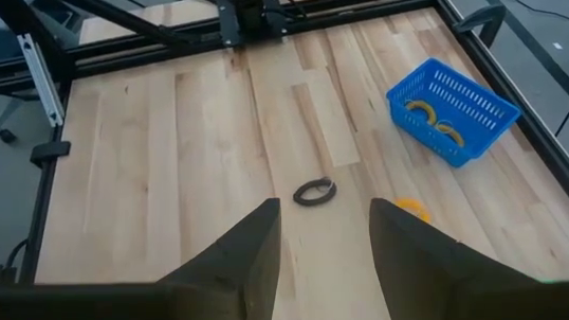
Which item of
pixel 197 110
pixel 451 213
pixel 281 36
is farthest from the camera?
pixel 281 36

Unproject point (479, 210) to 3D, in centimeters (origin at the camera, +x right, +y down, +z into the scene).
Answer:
(26.3, 6.8, 45.2)

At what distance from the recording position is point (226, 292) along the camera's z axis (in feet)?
0.161

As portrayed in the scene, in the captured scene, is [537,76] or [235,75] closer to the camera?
[235,75]

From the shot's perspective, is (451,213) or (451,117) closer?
(451,213)

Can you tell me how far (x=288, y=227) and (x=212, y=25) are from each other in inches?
17.30

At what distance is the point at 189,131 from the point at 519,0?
224.9 centimetres

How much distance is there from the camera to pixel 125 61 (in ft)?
2.142

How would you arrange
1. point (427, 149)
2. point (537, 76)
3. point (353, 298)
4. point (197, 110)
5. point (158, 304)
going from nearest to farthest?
point (158, 304) → point (353, 298) → point (427, 149) → point (197, 110) → point (537, 76)

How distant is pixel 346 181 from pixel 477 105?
231 mm

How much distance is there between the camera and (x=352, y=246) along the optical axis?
44.4cm

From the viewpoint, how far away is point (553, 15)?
6.080 feet

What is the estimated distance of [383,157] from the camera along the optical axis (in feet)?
1.663

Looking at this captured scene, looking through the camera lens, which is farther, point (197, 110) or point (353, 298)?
point (197, 110)

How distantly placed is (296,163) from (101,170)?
30.7 centimetres

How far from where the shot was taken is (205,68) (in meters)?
0.640

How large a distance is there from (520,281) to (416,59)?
0.614 m

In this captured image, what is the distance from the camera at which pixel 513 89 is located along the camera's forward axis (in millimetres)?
533

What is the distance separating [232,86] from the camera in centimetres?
61.0

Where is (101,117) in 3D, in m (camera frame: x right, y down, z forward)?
(-0.319, -0.075, 0.602)

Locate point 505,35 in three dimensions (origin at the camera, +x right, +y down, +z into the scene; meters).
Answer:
(1.199, -0.676, 1.800)

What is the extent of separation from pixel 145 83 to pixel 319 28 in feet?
1.142

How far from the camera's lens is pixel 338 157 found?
514 mm
